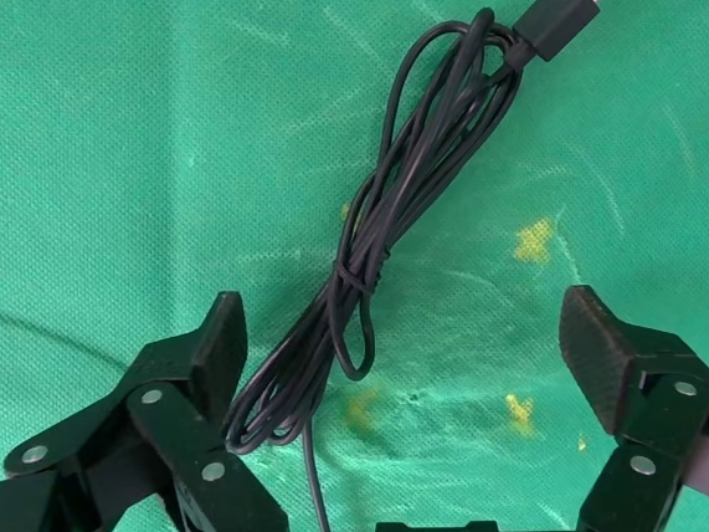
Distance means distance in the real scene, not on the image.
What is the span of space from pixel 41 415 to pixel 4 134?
0.079 metres

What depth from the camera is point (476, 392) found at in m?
0.172

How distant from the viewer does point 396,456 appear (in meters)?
0.173

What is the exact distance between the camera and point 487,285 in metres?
0.167

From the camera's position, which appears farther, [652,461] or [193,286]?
[193,286]

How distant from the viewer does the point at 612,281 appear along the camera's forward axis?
0.565ft

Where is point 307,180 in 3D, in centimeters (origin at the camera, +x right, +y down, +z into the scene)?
(-1.3, -2.4, 15.7)

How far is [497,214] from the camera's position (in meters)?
0.164

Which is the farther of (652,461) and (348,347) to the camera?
(348,347)

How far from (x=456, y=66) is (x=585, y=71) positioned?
1.83 inches

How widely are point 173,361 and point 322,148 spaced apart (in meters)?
0.074

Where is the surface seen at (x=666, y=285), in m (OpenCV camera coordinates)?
(0.103, 0.006, 0.175)

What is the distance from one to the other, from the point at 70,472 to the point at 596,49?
0.171 metres

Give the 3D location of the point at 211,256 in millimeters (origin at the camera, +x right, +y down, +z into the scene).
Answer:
(-41, -3, 157)

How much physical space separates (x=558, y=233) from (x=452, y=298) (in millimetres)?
39

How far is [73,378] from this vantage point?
157 millimetres

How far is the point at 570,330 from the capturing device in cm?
14.3

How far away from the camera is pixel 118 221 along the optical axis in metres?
0.152

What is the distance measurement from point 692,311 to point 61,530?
0.187 meters

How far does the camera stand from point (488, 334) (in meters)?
0.170

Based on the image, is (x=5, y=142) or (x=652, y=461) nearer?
(x=652, y=461)
